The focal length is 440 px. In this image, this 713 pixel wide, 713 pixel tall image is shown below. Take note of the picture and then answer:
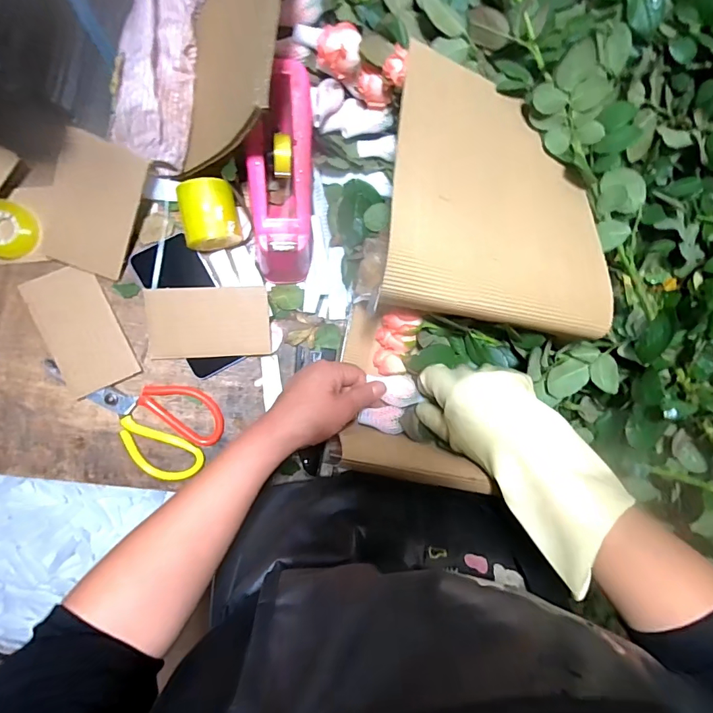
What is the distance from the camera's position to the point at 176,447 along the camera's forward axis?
0.519 m

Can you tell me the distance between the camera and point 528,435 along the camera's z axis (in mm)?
362

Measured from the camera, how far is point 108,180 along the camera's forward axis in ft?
1.460

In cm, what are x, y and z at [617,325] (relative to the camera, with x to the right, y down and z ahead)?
(28.6, -3.4, 47.7)

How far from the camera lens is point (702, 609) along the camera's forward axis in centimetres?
30.1

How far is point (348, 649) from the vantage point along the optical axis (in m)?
0.187

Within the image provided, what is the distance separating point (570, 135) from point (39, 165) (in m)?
0.571

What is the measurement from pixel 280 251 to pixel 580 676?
38.5 centimetres

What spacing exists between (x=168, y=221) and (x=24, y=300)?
0.580ft

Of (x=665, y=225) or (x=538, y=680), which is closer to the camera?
(x=538, y=680)

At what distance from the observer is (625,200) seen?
43.9cm

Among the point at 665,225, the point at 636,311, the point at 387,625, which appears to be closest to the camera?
the point at 387,625

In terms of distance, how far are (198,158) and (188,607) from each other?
0.437m

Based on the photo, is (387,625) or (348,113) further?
(348,113)

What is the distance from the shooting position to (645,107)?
1.588 ft

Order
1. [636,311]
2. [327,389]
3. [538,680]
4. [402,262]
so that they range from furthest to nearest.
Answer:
1. [636,311]
2. [327,389]
3. [402,262]
4. [538,680]

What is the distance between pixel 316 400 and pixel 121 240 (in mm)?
283

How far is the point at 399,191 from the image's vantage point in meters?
0.370

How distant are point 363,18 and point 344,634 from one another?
577mm

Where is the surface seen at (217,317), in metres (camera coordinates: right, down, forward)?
(-0.162, -0.046, 0.509)

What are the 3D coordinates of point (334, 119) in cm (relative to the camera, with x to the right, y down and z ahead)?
(-2.5, -27.0, 49.6)

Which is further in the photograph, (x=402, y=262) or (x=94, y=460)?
(x=94, y=460)

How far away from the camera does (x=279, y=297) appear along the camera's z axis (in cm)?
51.9
